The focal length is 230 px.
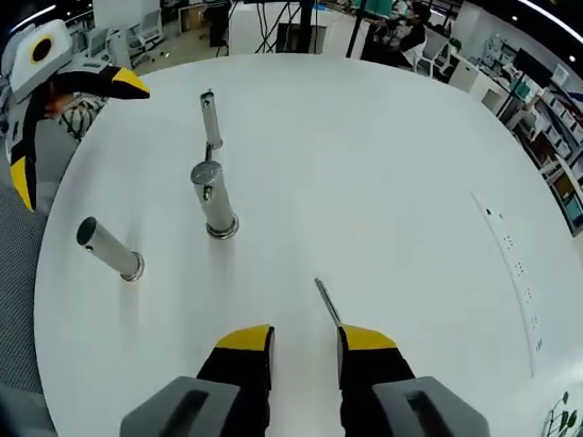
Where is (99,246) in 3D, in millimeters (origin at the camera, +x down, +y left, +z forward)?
(15, 119, 101)

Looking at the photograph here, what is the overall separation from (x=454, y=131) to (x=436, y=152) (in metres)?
0.141

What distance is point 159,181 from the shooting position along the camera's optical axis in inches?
7.75

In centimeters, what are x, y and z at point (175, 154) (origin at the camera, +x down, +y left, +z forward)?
(-7.1, 12.7, 21.7)

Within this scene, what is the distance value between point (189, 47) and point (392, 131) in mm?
3920

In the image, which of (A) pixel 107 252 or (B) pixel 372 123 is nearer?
(A) pixel 107 252

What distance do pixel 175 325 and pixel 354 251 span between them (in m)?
0.150

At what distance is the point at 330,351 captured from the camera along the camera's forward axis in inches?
5.29

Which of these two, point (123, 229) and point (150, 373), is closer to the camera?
point (150, 373)

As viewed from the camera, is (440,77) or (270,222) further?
(440,77)

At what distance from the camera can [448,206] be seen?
0.218 meters

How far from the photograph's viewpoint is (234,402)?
0.165 ft

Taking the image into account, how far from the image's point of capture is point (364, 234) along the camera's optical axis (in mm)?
187

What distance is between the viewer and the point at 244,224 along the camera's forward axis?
0.180 meters

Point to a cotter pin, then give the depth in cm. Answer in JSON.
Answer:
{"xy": [328, 301], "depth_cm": 15.3}

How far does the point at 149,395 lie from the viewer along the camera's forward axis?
0.099m

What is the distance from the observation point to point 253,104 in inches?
10.95

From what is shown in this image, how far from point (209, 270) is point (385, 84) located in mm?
473
